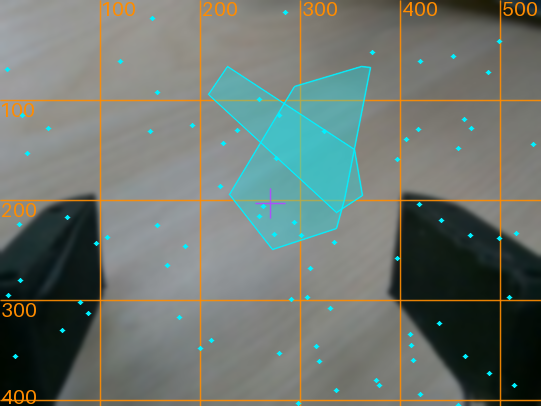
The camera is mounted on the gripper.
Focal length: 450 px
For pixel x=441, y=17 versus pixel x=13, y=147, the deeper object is pixel x=441, y=17.
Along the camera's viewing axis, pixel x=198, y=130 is 5.7 in out.
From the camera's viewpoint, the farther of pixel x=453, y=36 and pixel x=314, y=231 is pixel x=453, y=36.
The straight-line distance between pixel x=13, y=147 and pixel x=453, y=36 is 7.1 in.
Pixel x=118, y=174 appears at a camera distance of 5.1 in.
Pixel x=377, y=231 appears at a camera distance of 5.6 in.
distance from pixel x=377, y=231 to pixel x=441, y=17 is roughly 4.7 in
